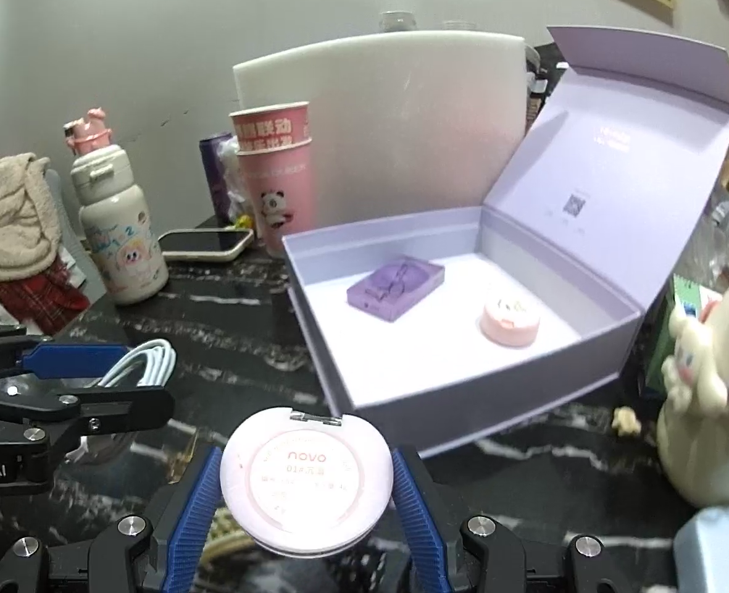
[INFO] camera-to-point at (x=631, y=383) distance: 0.244 meters
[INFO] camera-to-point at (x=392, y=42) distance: 0.338 meters
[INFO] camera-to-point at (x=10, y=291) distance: 0.606 meters
